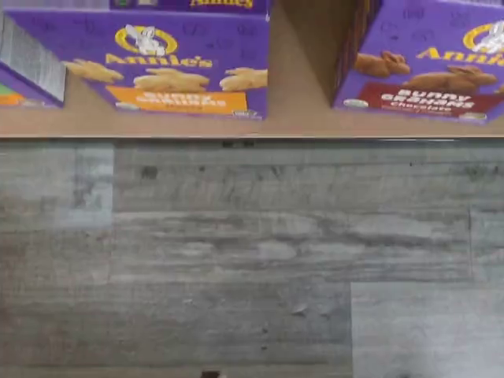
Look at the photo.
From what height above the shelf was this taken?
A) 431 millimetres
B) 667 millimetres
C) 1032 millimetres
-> A) 431 millimetres
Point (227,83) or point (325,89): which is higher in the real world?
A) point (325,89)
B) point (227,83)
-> B) point (227,83)
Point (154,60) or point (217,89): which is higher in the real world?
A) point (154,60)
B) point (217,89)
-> A) point (154,60)
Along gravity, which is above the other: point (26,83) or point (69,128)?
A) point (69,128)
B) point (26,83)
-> B) point (26,83)
